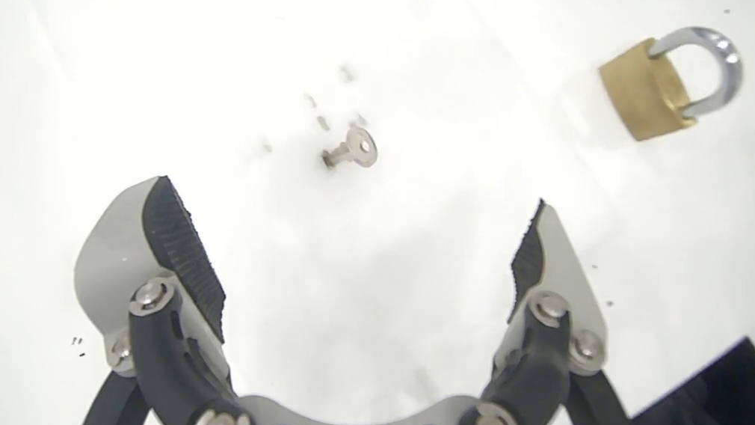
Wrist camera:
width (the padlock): 3.9cm
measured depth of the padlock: 16.1cm
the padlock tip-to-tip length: 5.6cm
